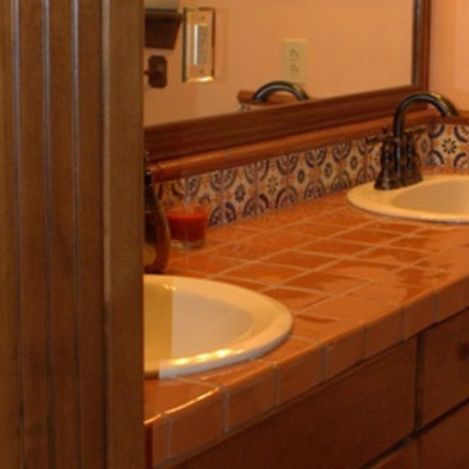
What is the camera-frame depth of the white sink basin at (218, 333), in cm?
162.7
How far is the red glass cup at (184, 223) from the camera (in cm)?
194.2
